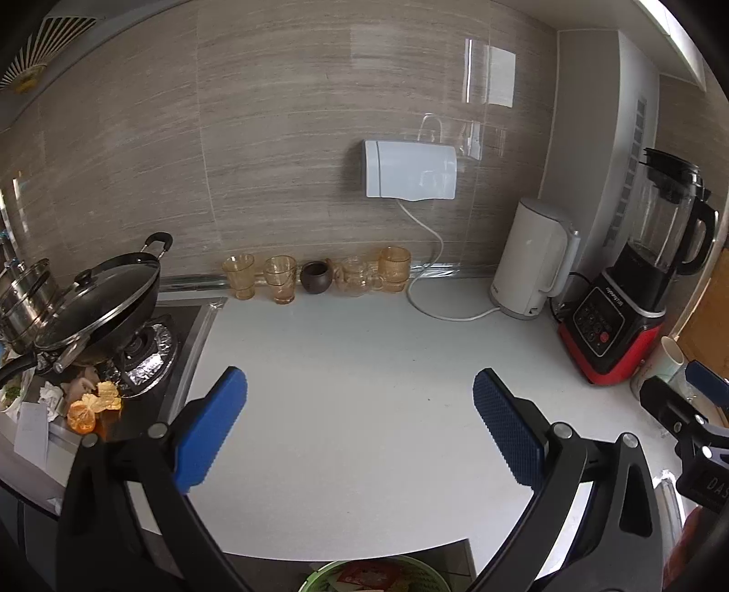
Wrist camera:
**Question:** In this picture, how far from the camera is point (415, 72)?
(a) 253.2 cm
(b) 41.3 cm
(c) 138.3 cm
(d) 75.6 cm
**Answer:** b

**Question:** Which one is more distant from the lens: point (305, 412) or point (515, 205)?
(a) point (305, 412)
(b) point (515, 205)
**Answer:** b

**Question:** Where along the depth axis is point (306, 477), counting from the camera?
(a) 32.0 cm
(b) 20.5 cm
**Answer:** a

**Question:** Between point (425, 489) and point (308, 523), which is further from where the shot was taken?
(a) point (425, 489)
(b) point (308, 523)
**Answer:** a

